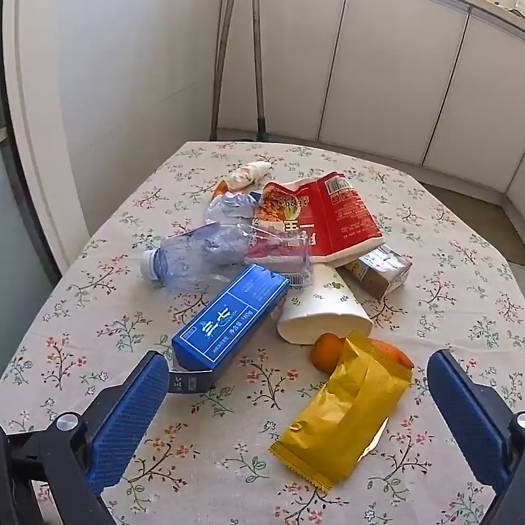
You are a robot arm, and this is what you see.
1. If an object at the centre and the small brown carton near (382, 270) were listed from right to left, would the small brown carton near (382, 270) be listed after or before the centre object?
before
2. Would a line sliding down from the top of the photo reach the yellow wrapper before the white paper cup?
no
